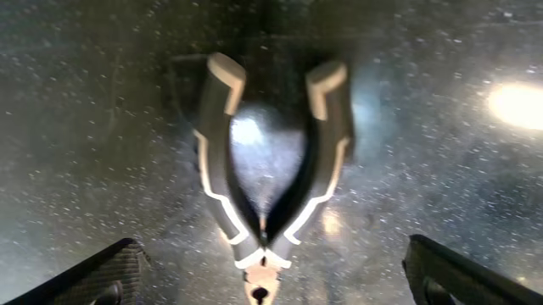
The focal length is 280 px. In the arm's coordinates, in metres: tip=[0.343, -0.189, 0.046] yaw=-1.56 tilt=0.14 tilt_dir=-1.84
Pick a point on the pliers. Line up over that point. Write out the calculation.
Pliers: pixel (263, 241)
Spot straight below the gripper: (260, 192)
Offset right in the image: about 0.000 m
Offset up in the image: about -0.022 m
Image right, in the arm's axes = (cos(yaw), sin(yaw)) = (cos(-1.56), sin(-1.56)) = (0.011, -1.000)
Image up, in the arm's axes = (-sin(yaw), cos(yaw)) = (1.000, 0.011)
Move = offset right * image right + offset up * image up = 0.000 * (0.011, -1.000) + (-0.022) * (1.000, 0.011) = (-0.022, 0.000) m
Goal = tip + move = (0.343, -0.189) + (-0.022, 0.000) = (0.321, -0.189) m
Distance to move = sqrt((-0.022)^2 + 0.000^2) = 0.022 m
Lined up before moving (within 0.02 m)? 0.022 >= 0.02, so no
